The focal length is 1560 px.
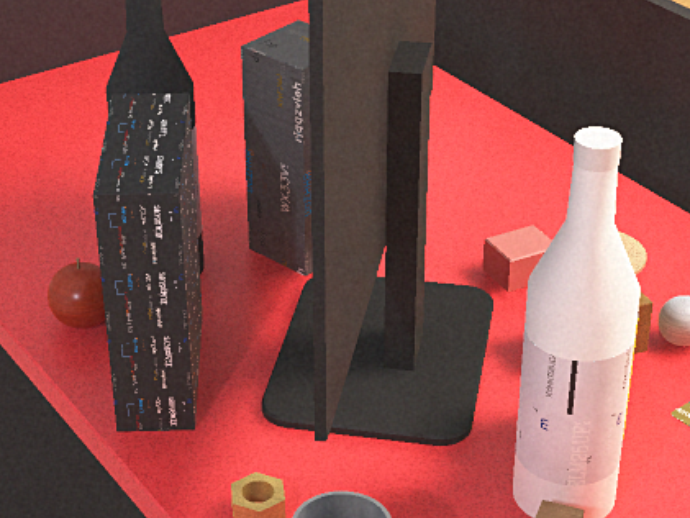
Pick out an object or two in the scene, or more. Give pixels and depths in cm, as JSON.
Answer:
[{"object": "ball", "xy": [684, 320], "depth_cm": 130.9}, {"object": "box", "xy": [149, 261], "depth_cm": 115.0}]

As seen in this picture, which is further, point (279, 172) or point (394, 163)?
point (279, 172)

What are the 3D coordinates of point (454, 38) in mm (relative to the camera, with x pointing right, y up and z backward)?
(136, 273, -1939)

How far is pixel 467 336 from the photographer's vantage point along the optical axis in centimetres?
133.0

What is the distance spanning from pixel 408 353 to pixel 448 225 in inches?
9.95

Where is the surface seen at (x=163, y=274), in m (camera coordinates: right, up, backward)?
(-0.136, -0.012, -1.157)

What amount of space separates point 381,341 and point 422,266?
0.087 meters

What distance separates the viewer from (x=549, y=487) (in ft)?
3.704

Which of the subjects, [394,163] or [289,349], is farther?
[289,349]

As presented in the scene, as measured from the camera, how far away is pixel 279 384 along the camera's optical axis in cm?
127.3

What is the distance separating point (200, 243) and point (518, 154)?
1.257 feet

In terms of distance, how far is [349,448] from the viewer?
1.220m

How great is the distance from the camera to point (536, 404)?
110.1 cm

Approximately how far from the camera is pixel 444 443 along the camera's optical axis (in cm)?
121.9

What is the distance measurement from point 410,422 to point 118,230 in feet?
0.922

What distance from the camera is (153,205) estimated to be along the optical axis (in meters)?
1.125

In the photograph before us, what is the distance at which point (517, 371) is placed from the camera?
4.282ft

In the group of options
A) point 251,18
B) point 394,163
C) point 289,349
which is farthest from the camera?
point 251,18
